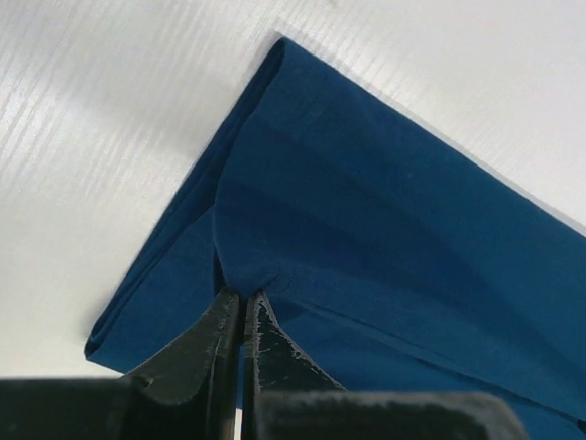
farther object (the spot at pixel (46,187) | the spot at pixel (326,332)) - The spot at pixel (326,332)
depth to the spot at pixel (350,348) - 26cm
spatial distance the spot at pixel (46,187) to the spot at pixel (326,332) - 16cm
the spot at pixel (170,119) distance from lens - 18cm
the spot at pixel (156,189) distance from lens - 19cm
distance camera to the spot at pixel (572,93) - 22cm
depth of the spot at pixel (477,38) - 20cm
